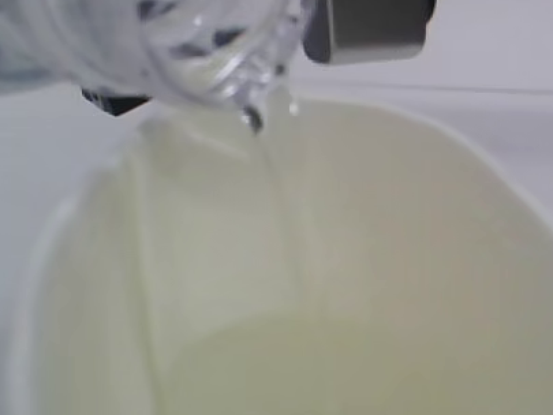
[request] How far is it from the spot at (59, 161) over to the spot at (414, 70)?
Options: 27.0 inches | 18.3 inches | 12.5 inches | 8.5 inches
[reply] 8.5 inches
[request] How far is it from the spot at (421, 94) over to the spot at (479, 60)?
Options: 3.1 inches | 6.2 inches | 2.2 inches | 4.4 inches
[reply] 2.2 inches
[request] How far is it from the spot at (499, 25) over to the spot at (447, 67)?
Options: 2.9 inches | 1.8 inches
[reply] 2.9 inches
